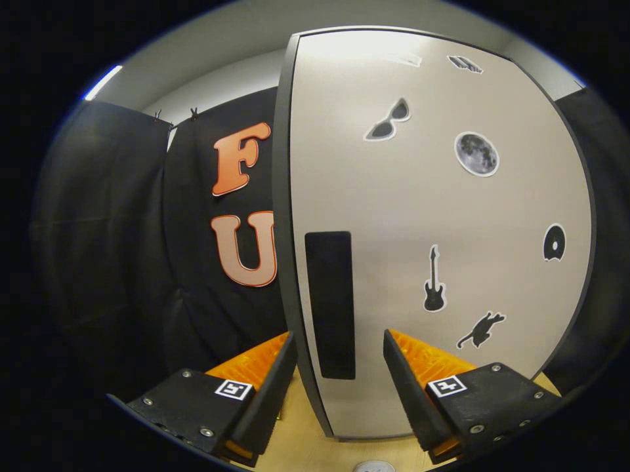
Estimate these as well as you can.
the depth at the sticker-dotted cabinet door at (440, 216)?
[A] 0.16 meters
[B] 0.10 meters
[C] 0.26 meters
A
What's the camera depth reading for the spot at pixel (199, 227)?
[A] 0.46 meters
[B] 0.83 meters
B
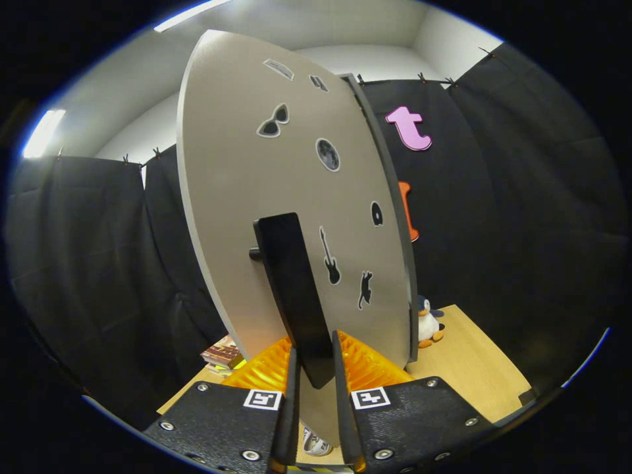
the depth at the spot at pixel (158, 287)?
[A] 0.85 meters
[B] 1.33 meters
A
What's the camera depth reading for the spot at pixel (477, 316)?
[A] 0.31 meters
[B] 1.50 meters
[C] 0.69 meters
C
